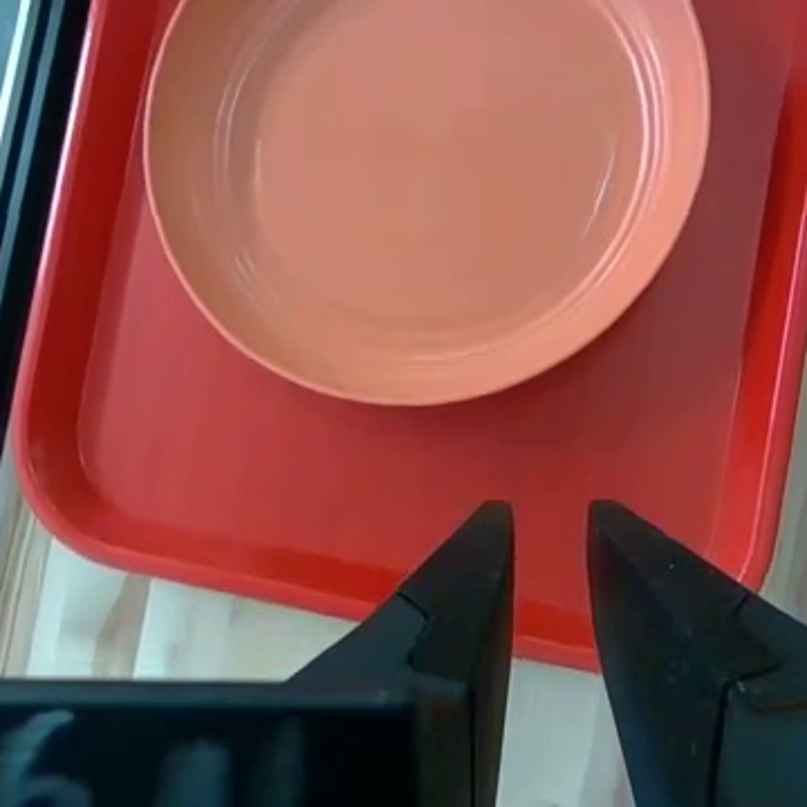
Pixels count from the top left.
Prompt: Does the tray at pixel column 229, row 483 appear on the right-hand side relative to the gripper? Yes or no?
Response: No.

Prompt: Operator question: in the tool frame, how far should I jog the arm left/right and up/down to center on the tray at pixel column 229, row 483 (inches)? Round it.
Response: Move the gripper 5 inches left and 4 inches down.

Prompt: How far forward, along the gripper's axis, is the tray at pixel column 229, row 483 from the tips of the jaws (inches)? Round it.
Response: 9 inches more.

